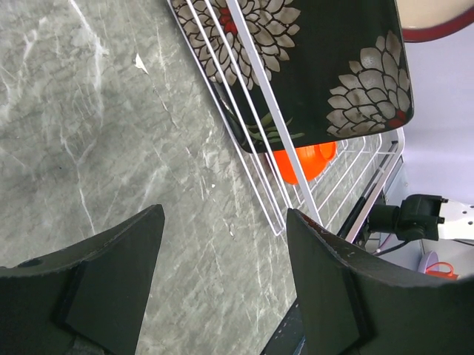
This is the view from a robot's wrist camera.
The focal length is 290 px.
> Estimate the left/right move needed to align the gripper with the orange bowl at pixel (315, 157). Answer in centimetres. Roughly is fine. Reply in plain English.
Centering the tool tip on the orange bowl at pixel (315, 157) calls for a sideways translation of 11 cm to the right.
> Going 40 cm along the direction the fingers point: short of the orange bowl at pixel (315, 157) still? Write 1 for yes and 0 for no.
0
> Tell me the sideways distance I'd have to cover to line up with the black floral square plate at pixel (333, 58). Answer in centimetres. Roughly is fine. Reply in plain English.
Compared with the fingertips, the black floral square plate at pixel (333, 58) sits off to the side by 9 cm to the right.
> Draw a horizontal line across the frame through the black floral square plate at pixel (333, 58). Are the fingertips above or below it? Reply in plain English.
In the frame, the fingertips are below the black floral square plate at pixel (333, 58).
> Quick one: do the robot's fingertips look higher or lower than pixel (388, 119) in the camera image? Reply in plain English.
The robot's fingertips are lower in the camera image.
